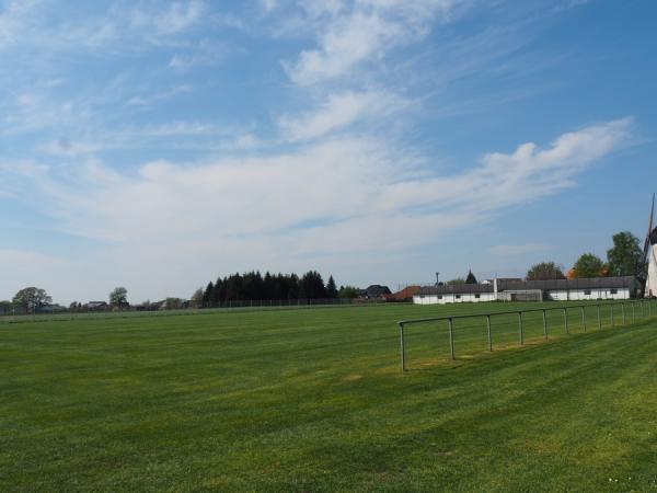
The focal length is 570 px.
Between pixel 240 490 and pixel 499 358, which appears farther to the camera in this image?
pixel 499 358

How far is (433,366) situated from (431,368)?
16.2 inches

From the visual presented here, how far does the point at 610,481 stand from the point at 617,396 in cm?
500

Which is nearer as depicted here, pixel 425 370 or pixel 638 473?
pixel 638 473

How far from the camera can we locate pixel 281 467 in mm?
6676

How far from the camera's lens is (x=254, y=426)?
29.0 feet

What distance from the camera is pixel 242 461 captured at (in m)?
6.93

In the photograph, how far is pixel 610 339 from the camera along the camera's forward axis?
2089 cm

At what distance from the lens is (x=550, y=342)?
20.2 metres

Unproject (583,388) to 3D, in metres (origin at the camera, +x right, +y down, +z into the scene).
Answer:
(5.00, 2.79, 11.23)

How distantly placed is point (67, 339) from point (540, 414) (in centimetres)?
2738

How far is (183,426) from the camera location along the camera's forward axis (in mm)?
8969

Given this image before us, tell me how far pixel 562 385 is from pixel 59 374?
12.9 meters

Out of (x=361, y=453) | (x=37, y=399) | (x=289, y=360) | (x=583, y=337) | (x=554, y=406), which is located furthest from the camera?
(x=583, y=337)

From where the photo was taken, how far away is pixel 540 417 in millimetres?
8883

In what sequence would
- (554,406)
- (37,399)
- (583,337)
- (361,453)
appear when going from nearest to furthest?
(361,453), (554,406), (37,399), (583,337)

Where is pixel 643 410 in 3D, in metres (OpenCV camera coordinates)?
(5.07, 2.64, 9.21)

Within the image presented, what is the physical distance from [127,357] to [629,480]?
17.2 metres

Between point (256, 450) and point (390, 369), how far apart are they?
24.9 feet

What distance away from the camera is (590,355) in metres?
16.2

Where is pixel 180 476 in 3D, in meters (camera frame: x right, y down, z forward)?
(-1.68, 2.59, 6.46)

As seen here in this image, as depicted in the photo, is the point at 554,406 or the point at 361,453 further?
the point at 554,406

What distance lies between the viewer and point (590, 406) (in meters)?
9.56
